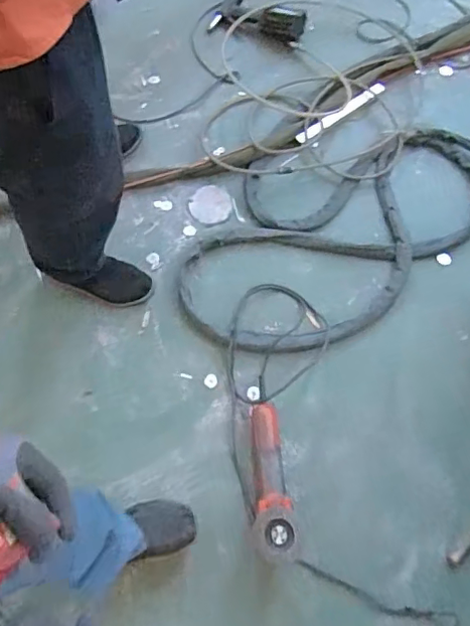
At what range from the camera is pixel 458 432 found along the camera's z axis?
4.116 ft

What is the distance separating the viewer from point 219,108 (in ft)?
4.863

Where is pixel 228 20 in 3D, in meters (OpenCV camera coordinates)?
(-0.016, -0.867, 1.541)

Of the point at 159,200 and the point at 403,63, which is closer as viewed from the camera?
the point at 159,200

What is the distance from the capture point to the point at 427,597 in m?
1.160

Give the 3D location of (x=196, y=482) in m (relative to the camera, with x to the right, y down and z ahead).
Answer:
(-0.080, 0.326, 1.219)

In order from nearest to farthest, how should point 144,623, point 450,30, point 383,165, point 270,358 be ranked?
point 144,623
point 270,358
point 383,165
point 450,30

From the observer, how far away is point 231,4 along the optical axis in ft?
5.218

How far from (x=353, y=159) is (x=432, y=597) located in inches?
37.19

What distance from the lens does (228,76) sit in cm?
150.9

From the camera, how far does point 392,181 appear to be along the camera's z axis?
1436mm

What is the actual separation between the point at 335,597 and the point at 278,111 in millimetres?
1090

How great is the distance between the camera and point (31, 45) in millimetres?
514

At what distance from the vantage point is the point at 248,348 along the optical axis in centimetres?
129.8

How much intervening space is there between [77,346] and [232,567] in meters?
0.545

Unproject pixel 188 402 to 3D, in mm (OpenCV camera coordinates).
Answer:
(-102, 179, 1268)

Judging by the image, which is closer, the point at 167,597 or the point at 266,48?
the point at 167,597

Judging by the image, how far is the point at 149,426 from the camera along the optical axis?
4.096ft

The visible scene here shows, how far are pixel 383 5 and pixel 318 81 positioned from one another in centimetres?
39.9

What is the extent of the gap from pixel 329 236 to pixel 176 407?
1.771ft

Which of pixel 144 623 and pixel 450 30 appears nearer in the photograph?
pixel 144 623

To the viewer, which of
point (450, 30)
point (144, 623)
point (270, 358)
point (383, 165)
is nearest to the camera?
point (144, 623)

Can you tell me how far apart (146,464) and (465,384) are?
69.8 cm
